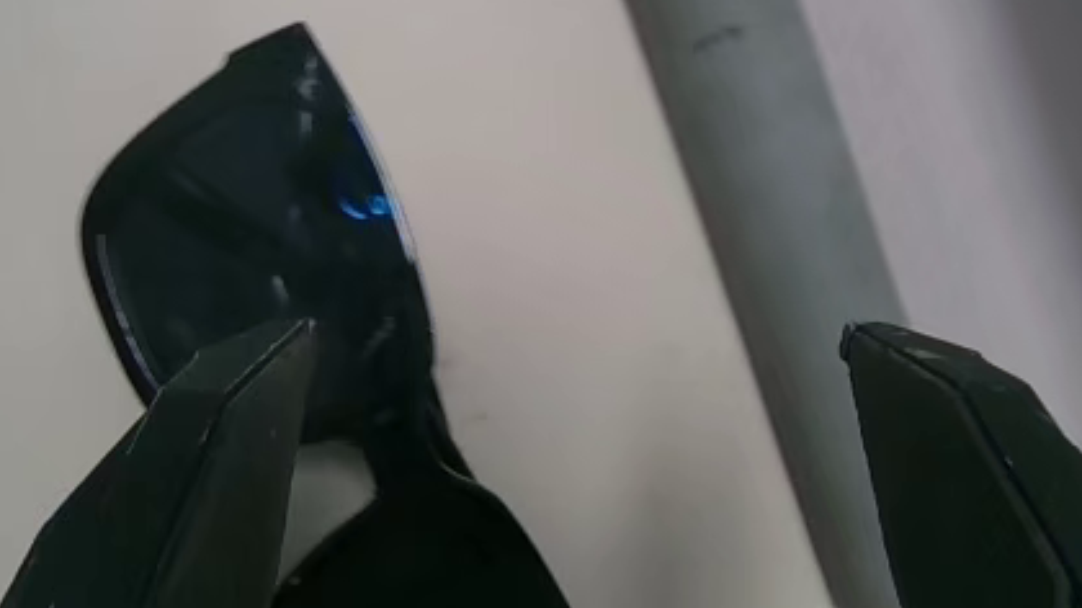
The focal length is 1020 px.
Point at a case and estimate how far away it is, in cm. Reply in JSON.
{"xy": [949, 148], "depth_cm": 22.8}
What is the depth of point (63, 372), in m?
0.167
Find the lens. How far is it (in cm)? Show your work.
Pixel: (271, 212)
Endpoints: (107, 325), (395, 199)
Size in pixels = √((395 - 107)² + (325 - 199)²) = 314 px
Physical size ≈ 5.1 cm
Distance = focal length × physical size / size in pixels = 1020 × 5.1 / 314 = 16.6 cm
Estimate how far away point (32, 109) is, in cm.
16.9
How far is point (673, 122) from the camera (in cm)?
20.6
